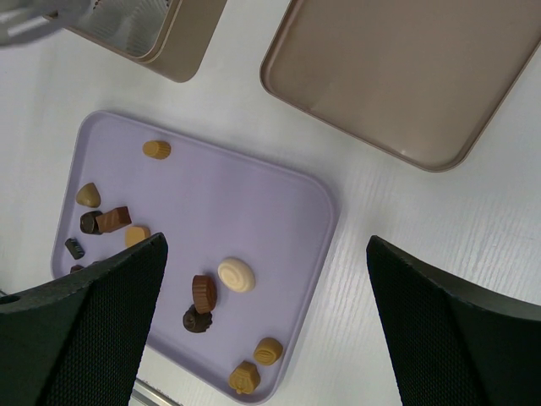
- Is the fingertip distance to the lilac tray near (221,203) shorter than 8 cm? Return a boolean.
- False
